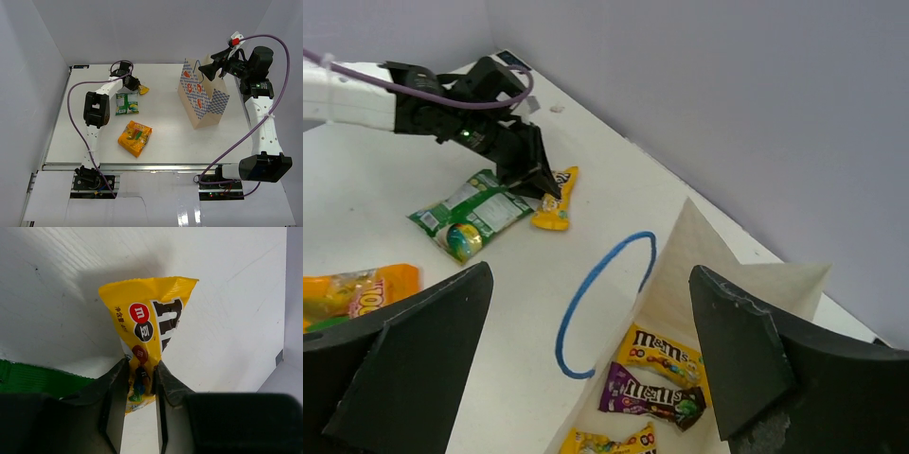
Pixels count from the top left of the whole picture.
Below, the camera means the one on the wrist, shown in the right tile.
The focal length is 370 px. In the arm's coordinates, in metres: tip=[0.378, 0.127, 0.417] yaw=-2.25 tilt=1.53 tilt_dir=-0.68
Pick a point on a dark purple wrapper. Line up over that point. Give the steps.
Dark purple wrapper: pixel (648, 397)
Spot straight below the gripper: (579, 428)
Offset right in the picture ~ 0.084 m
Offset up in the picture ~ 0.039 m
Picture right, in the arm's axes = (cos(yaw), sin(yaw)) = (cos(-2.25), sin(-2.25)) = (-0.628, -0.778)
Picture up, in the arm's axes = (-sin(yaw), cos(yaw)) = (0.778, -0.628)
Move = offset right * picture right + offset up * picture up = 0.084 * (-0.628, -0.778) + 0.039 * (0.778, -0.628) = (-0.022, -0.090) m
Target = tip + move = (0.378, 0.127) + (-0.022, -0.090) = (0.356, 0.037) m
Distance to move = sqrt((-0.022)**2 + (-0.090)**2) = 0.093 m
Lined up to begin with (within 0.02 m)? 0.093 >= 0.02, so no
